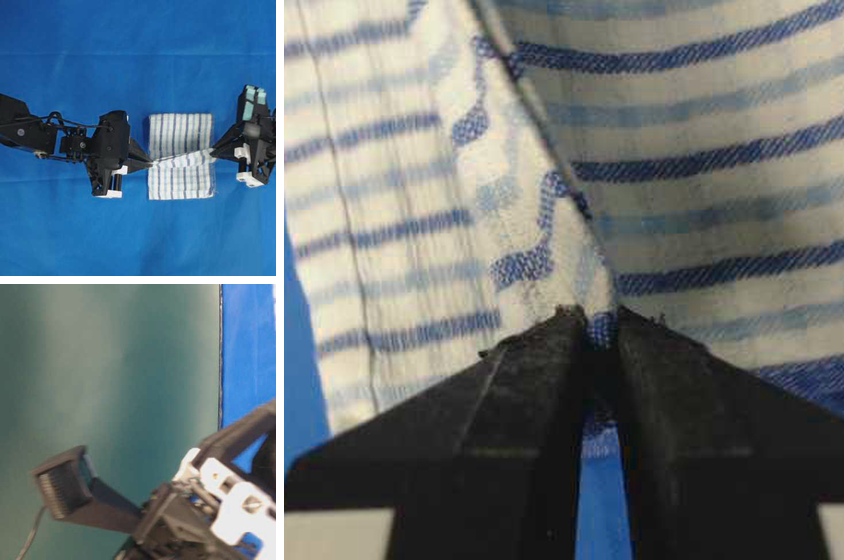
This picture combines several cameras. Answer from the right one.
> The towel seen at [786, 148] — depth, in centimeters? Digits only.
21.1
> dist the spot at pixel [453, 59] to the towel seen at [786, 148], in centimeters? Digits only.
7.5
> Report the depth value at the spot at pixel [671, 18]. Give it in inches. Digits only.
8.7
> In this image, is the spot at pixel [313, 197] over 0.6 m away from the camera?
no
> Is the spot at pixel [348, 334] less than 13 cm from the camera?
no
